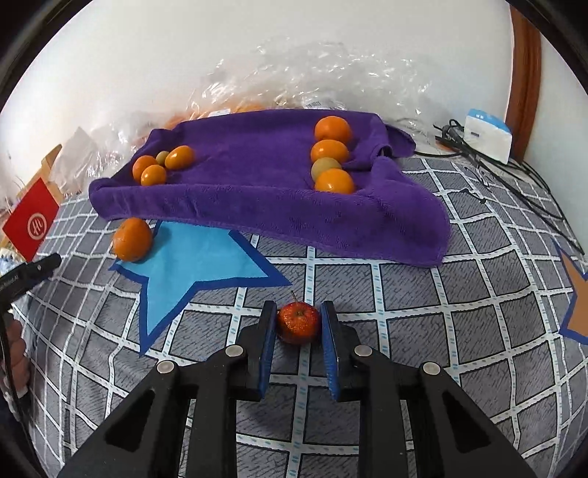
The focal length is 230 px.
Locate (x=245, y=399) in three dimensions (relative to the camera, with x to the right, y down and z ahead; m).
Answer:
(-0.018, 0.051, 0.065)

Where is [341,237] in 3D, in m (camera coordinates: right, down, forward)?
(0.028, -0.008, 0.145)

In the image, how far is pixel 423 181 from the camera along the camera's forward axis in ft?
0.652

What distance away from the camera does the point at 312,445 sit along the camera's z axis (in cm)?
7.6

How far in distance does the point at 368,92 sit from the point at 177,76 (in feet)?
1.389

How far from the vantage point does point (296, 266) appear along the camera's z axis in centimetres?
14.9

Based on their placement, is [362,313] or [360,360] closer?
[360,360]

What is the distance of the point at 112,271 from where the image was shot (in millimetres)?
158

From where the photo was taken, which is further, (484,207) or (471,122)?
(471,122)

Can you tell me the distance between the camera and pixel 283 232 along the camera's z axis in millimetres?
160

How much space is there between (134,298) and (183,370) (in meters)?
0.111

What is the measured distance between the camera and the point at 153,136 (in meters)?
0.278

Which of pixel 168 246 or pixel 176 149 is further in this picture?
pixel 176 149

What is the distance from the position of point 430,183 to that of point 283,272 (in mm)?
174

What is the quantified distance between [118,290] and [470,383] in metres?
0.258

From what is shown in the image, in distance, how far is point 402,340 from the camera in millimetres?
108

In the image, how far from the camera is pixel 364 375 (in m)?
0.068

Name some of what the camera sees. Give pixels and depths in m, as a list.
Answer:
- small red apple (298, 323): 0.105 m
- checked cloth (404, 331): 0.111 m
